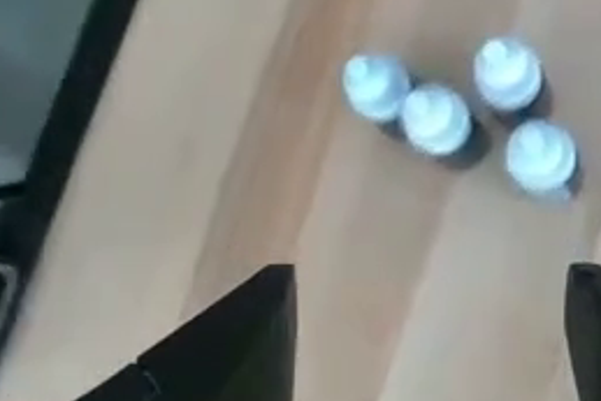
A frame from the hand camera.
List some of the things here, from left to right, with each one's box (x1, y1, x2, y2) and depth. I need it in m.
small white bottle: [343, 53, 411, 137]; 0.205 m
small white bottle: [401, 83, 487, 169]; 0.201 m
small white bottle: [473, 37, 552, 125]; 0.193 m
small white bottle: [506, 121, 580, 202]; 0.193 m

